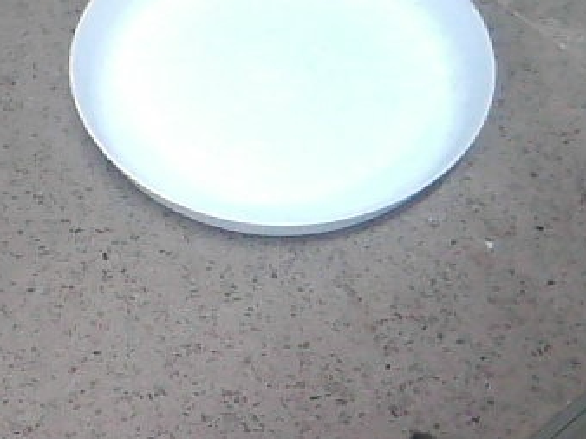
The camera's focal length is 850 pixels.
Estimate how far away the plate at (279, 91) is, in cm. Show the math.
Physical size ≈ 17.9 cm
Edges: (71, 90), (493, 90)
Size in the image = 493 - 71 = 422 px
Depth = focal length * physical size / size in the image = 850 * 17.9 / 422 = 36.1 cm
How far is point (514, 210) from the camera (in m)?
0.353
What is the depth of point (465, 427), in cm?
30.7
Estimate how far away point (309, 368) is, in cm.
32.1
